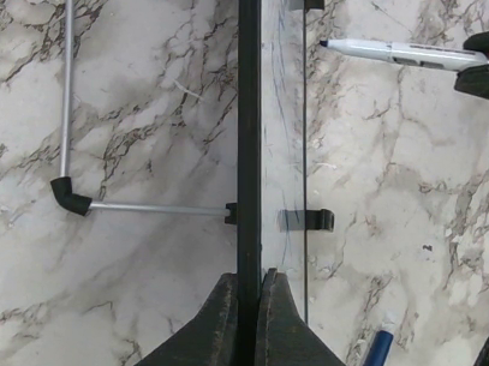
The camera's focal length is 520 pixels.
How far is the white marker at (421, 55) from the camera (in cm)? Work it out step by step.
Physical size ≈ 7.7 cm
Endpoints: (320, 42), (488, 64)
Size in pixels = sqrt((488 - 320)^2 + (64 - 42)^2) = 169 px
Depth = focal length * physical size / size in pixels = 520 * 7.7 / 169 = 23.7 cm
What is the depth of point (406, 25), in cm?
42.4
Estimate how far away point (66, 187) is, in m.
0.283
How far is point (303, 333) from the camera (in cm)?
9.8
